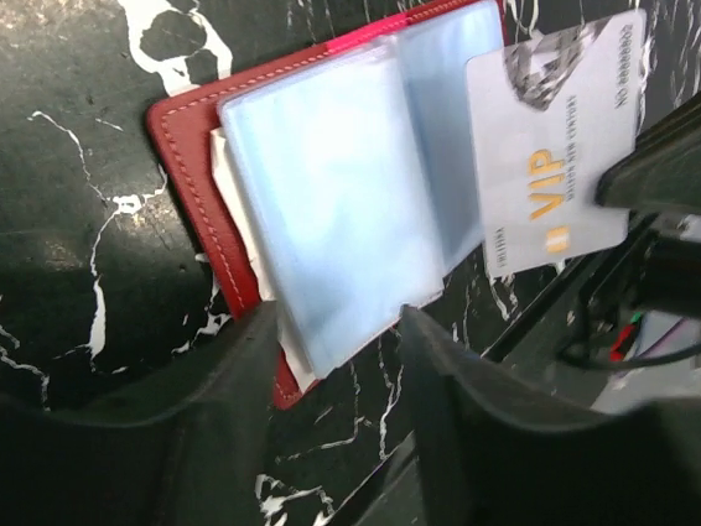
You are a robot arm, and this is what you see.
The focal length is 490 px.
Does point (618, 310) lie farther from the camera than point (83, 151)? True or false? true
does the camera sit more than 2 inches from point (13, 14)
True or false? true
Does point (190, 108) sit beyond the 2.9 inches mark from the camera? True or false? true
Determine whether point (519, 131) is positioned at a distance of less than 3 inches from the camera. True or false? false
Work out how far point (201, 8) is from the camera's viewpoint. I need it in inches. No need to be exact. 5
